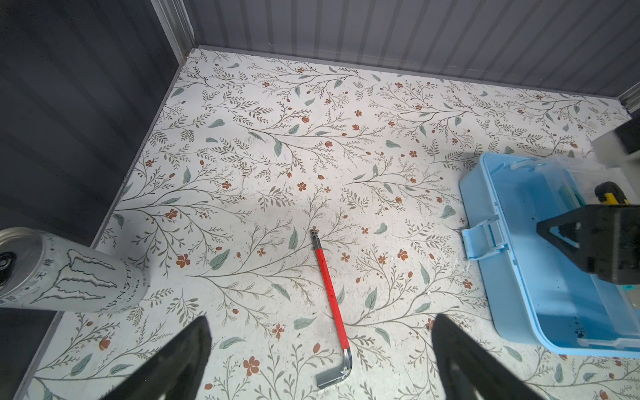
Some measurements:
Q: what's the side-to-side gap from the fingers to the red hex key @ (330, 294)
In centimetres, please.
A: Roughly 1.7 cm right.
Q: what's the side-to-side gap from the fingers to the Monster can @ (69, 273)
In centimetres, please.
A: Roughly 21.8 cm left.
Q: Work out how far the red hex key @ (330, 294) is from the camera's viewpoint. In centimetres, please.
A: I'd say 31.4 cm.
Q: What's the along-axis gap between the gripper tips and the Monster can @ (69, 273), in centimetres?
A: 9.1 cm ahead.
